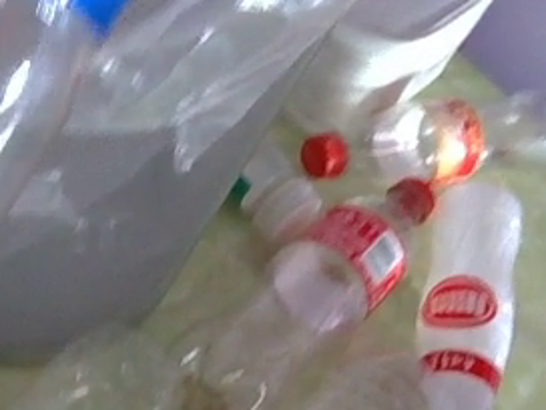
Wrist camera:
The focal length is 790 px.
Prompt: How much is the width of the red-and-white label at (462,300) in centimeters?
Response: 4.0

